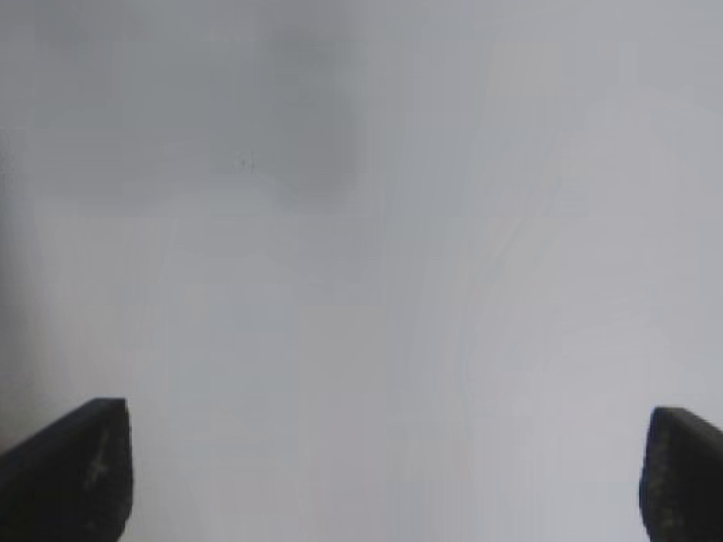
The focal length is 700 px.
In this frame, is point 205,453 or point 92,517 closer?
point 92,517

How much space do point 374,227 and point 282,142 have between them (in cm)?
5.0

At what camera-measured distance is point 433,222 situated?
28.5 centimetres

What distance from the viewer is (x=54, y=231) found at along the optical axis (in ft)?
0.945

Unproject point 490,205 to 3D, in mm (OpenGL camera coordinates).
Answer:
(52, 27, -285)

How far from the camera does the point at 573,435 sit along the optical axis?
288mm

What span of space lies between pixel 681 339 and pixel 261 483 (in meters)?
0.182

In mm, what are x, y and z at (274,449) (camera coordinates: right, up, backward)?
(-36, -73, -291)

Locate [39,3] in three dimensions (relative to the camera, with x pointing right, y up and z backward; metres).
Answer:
(-0.126, 0.105, -0.285)

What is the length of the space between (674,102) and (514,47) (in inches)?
2.69

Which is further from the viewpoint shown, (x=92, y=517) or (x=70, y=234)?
(x=70, y=234)

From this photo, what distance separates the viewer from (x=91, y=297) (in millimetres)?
289

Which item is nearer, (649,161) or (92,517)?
(92,517)

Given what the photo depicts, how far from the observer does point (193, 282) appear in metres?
0.288

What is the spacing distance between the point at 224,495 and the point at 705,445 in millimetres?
228

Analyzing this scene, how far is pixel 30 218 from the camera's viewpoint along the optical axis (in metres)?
0.288

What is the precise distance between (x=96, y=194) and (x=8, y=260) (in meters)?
0.044

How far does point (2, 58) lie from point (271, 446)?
0.615ft

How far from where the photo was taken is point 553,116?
0.928ft

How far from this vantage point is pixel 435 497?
0.954 feet

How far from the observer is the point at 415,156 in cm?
28.4
